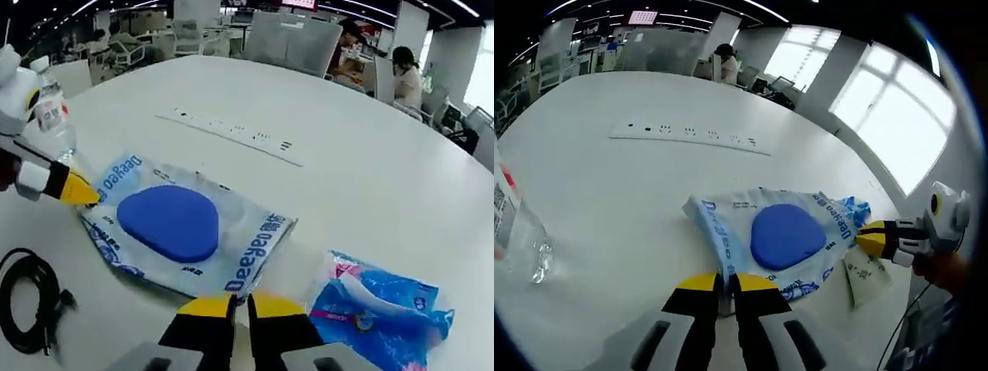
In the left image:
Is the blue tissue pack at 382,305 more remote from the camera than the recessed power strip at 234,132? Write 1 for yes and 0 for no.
0
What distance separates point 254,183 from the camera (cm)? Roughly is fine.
27 centimetres.
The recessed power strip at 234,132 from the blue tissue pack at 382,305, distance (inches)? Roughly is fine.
13 inches.
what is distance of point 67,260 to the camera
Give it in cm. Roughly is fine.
16 centimetres.
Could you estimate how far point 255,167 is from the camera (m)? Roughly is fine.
0.29 metres.
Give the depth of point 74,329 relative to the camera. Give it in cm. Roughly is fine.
11 centimetres.
